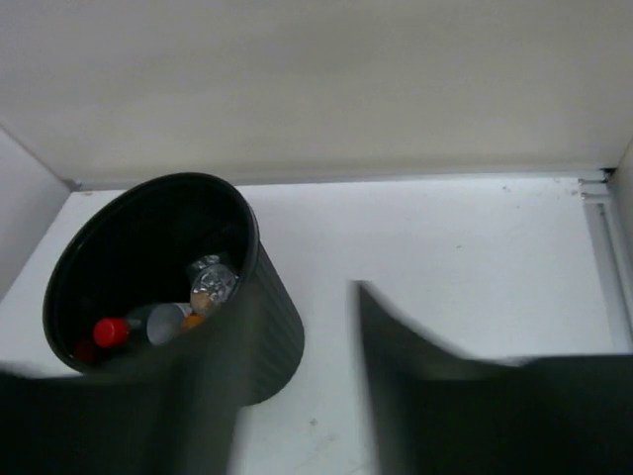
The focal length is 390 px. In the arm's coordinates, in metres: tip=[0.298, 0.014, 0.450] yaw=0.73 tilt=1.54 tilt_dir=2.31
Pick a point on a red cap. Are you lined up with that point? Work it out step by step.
Red cap: at (111, 332)
Where the gripper would land if it went straight down: (401, 464)
Error right in the picture ≈ -0.279 m
Error up in the picture ≈ 0.106 m
Picture right, in the arm's axes = (cos(yaw), sin(yaw)) = (cos(0.73), sin(0.73)) = (0.745, 0.667)
Picture up, in the arm's axes = (-sin(yaw), cos(yaw)) = (-0.667, 0.745)
Move = error right · picture right + error up · picture up = -0.279 · (0.745, 0.667) + 0.106 · (-0.667, 0.745) = (-0.279, -0.107) m
Target = tip + move = (0.298, 0.014) + (-0.279, -0.107) = (0.019, -0.093) m
Distance to move = √((-0.279)² + (-0.107)²) = 0.299 m
Lined up (within 0.02 m)? 0.299 ≥ 0.02, so no
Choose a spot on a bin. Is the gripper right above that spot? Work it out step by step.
Bin: at (283, 336)
Where the gripper would land if it went straight down: (401, 464)
Error right in the picture ≈ -0.121 m
Error up in the picture ≈ 0.131 m
Picture right, in the arm's axes = (cos(yaw), sin(yaw)) = (cos(0.73), sin(0.73)) = (0.745, 0.667)
Picture up, in the arm's axes = (-sin(yaw), cos(yaw)) = (-0.667, 0.745)
Move = error right · picture right + error up · picture up = -0.121 · (0.745, 0.667) + 0.131 · (-0.667, 0.745) = (-0.178, 0.017) m
Target = tip + move = (0.298, 0.014) + (-0.178, 0.017) = (0.120, 0.031) m
Distance to move = √((-0.178)² + 0.017²) = 0.179 m
Lined up (within 0.02 m)? 0.179 ≥ 0.02, so no
